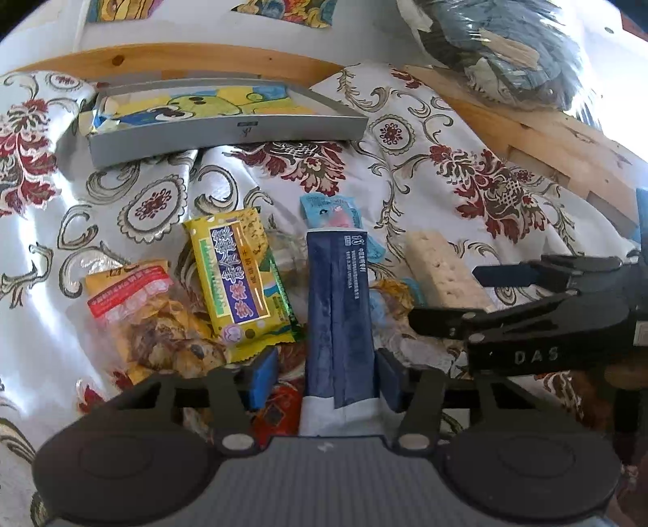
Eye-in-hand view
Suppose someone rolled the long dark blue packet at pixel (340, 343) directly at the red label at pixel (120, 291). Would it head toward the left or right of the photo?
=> left
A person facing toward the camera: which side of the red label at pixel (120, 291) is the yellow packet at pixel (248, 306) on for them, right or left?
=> left
